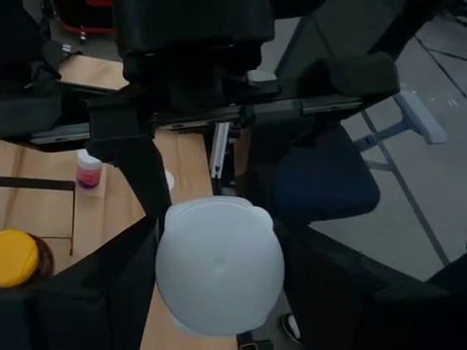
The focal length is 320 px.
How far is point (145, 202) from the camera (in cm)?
15.2
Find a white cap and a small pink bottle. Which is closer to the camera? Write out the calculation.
White cap: pixel (219, 259), depth ≈ 9.2 cm
Small pink bottle: pixel (90, 175), depth ≈ 48.6 cm
Depths: 9.2 < 48.6
Answer: white cap
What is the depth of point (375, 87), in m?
0.137
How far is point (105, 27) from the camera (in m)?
1.948
